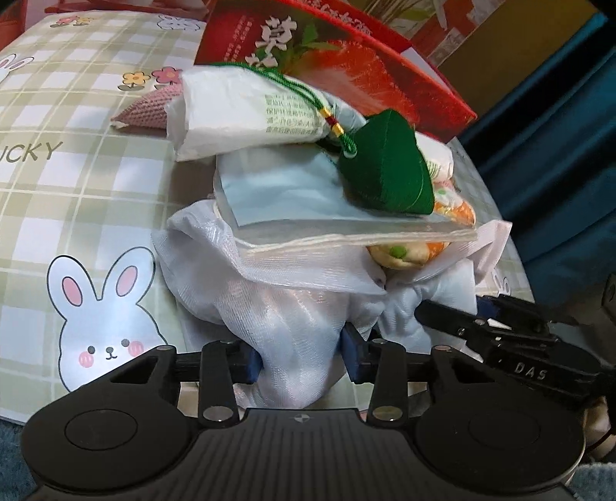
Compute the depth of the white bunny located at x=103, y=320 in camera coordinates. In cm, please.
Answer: 11.5 centimetres.
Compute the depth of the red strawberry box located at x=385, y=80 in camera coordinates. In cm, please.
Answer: 20.7 centimetres.
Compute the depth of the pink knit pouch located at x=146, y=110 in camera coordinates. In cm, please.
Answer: 16.0 centimetres.
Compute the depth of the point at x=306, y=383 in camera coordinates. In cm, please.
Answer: 11.7 centimetres.
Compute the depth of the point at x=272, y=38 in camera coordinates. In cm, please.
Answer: 16.8 centimetres.
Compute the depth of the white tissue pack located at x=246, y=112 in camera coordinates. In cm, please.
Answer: 12.3 centimetres.
